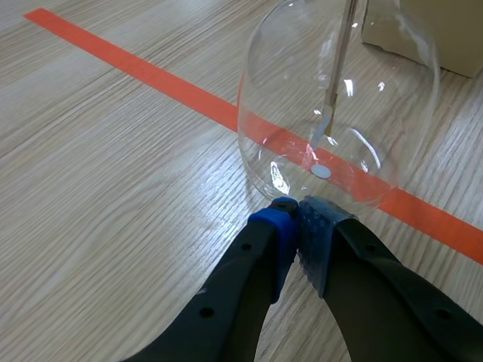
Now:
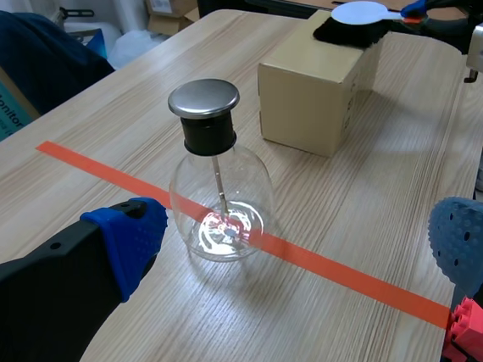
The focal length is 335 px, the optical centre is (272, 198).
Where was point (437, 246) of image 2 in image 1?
on the gripper
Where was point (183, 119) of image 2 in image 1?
out of view
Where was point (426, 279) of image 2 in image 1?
out of view
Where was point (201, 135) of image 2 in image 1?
out of view
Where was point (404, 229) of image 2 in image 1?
out of view
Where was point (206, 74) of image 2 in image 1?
out of view
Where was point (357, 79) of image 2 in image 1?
out of view
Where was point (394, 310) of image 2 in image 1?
out of view
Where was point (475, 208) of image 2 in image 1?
on the gripper
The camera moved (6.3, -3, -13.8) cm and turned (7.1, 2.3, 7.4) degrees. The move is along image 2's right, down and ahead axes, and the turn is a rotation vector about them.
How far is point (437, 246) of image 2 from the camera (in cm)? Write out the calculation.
Same point in image 1: it moves with the camera, so can't triangulate
Estimated depth: about 10.5 cm
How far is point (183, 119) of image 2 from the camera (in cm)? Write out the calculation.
Same point in image 1: out of view, so can't triangulate
Estimated depth: about 23.0 cm
